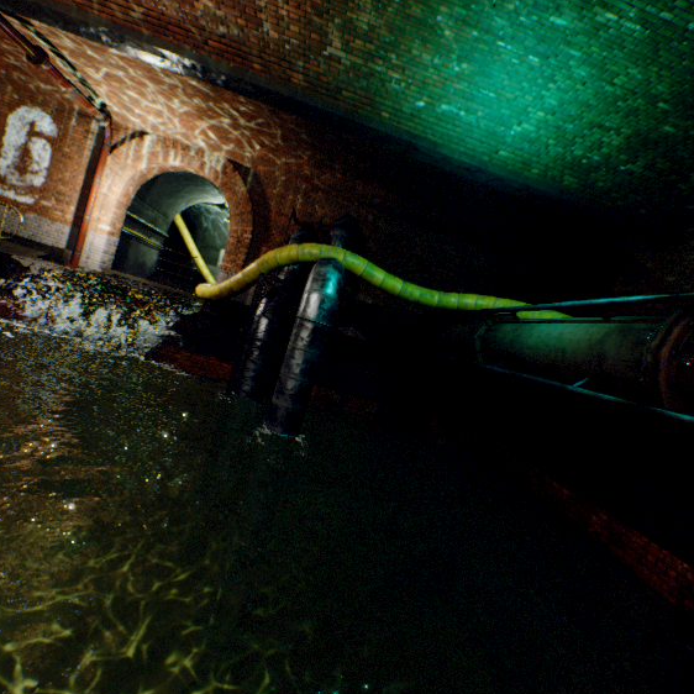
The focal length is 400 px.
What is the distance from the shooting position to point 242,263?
1155cm

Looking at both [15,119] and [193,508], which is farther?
[15,119]

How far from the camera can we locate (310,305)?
262 inches

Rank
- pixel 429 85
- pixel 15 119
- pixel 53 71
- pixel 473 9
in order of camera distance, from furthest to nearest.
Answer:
pixel 15 119 → pixel 53 71 → pixel 429 85 → pixel 473 9

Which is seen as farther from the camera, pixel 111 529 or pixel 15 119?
pixel 15 119

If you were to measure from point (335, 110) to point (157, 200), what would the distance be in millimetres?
10322

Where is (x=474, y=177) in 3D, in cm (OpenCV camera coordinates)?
(243, -321, 746)

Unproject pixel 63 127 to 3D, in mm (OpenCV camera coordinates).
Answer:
(-7716, -5970, 11110)

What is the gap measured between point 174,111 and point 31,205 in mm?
4969

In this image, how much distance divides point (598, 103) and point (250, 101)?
6.19 meters

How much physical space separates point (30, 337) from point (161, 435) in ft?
11.9

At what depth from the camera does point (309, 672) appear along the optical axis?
23.1 feet

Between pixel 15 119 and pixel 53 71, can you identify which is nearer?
pixel 53 71

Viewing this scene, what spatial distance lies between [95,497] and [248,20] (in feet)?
32.3

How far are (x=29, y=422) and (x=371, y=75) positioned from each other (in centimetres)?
1024

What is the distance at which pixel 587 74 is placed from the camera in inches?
195

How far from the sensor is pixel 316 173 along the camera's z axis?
10793 mm

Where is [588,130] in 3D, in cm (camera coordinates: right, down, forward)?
(360, -323, 584)

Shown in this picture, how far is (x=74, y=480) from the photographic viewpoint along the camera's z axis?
9295mm

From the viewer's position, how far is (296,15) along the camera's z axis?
5.47 meters

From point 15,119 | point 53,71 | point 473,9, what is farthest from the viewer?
point 15,119

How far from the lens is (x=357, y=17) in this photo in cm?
522

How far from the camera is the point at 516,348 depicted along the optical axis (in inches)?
246
